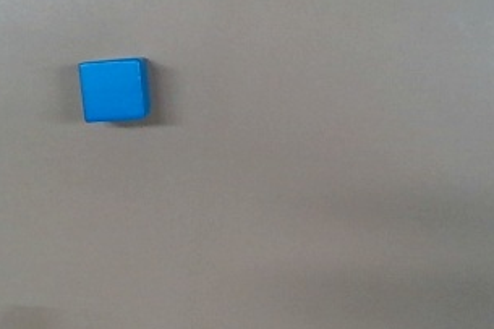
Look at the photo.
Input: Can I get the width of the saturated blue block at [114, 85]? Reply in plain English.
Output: The real-world width of the saturated blue block at [114, 85] is close to 5.5 cm.
